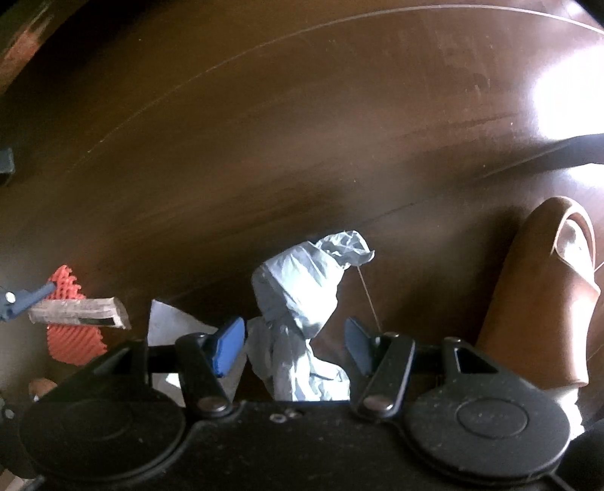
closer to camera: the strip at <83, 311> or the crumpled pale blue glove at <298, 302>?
The crumpled pale blue glove.
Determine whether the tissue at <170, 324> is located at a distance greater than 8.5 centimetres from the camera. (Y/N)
Y.
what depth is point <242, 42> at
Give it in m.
0.143 metres.
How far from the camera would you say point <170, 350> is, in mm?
85 millimetres.
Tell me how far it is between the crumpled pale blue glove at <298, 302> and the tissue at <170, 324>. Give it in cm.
11.4 centimetres.
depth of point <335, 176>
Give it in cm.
16.3 centimetres.
